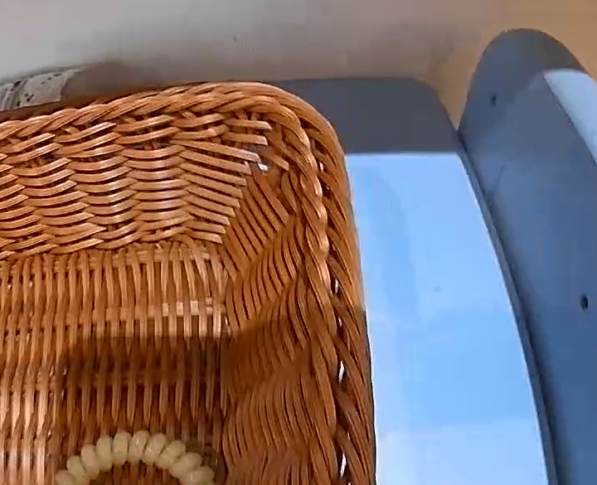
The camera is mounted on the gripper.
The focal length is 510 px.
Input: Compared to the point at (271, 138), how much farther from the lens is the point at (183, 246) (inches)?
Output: 1.2 inches.
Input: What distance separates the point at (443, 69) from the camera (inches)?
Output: 10.2 inches, roughly.
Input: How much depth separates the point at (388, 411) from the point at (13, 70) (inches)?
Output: 1.9 inches, approximately.
